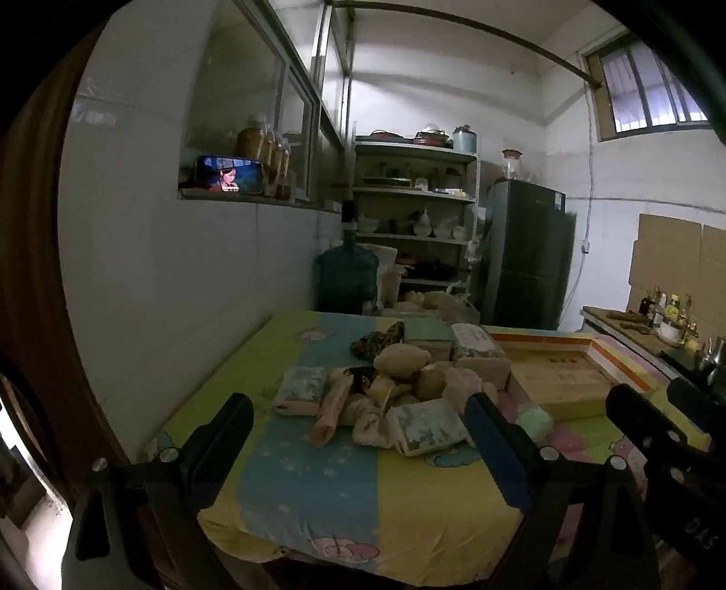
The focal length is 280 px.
The spot at pixel x=142, y=292 sits 24 cm from the camera.
The spot at pixel x=348, y=244 and the spot at pixel x=419, y=315 are 43 cm apart.
In camera coordinates, the spot at pixel x=425, y=177 has a depth of 217 cm.
From the lens, the spot at pixel x=460, y=258 is about 219 cm away.
The z-distance from the camera to the spot at pixel x=428, y=331 is 40 cm.
Of the spot at pixel x=419, y=315 and the spot at pixel x=197, y=307, the lower depth value goes to the spot at pixel x=197, y=307.
The distance from the camera to the spot at pixel x=348, y=244 is 116 cm.
